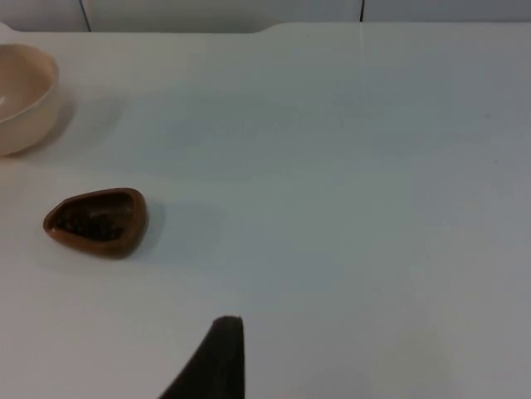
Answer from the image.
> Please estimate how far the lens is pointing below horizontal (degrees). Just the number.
48
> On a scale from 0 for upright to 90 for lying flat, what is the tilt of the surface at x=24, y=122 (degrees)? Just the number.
20
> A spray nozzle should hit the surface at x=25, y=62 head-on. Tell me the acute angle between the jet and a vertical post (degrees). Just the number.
77
